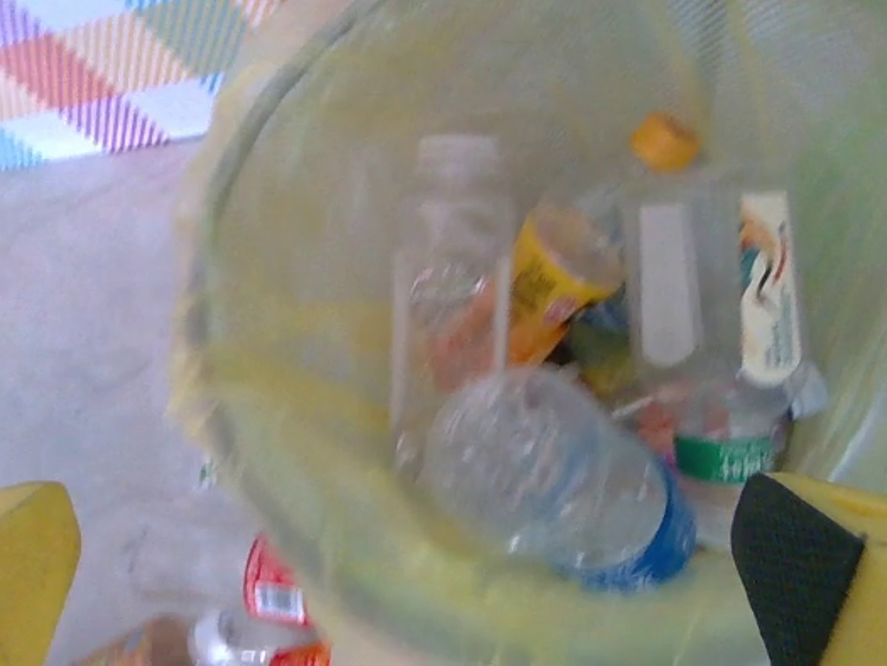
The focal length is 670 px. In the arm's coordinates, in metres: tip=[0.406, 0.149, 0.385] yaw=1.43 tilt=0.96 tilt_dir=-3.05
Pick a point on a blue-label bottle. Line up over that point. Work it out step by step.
Blue-label bottle: at (571, 497)
Spot straight below the gripper: (543, 556)
Error right in the image ≈ 0.011 m
Error up in the image ≈ 0.018 m
Image right, in the arm's axes = (cos(yaw), sin(yaw)) = (cos(1.43), sin(1.43)) = (0.140, 0.990)
Image up, in the arm's axes = (-sin(yaw), cos(yaw)) = (-0.990, 0.140)
Move = error right × image right + error up × image up = 0.011 × (0.140, 0.990) + 0.018 × (-0.990, 0.140) = (-0.016, 0.013) m
Goal = tip + move = (0.406, 0.149) + (-0.016, 0.013) = (0.390, 0.162) m
Length of the move = √((-0.016)² + 0.013²) = 0.021 m
Lined up before the move (within 0.02 m)? 0.021 ≥ 0.02, so no
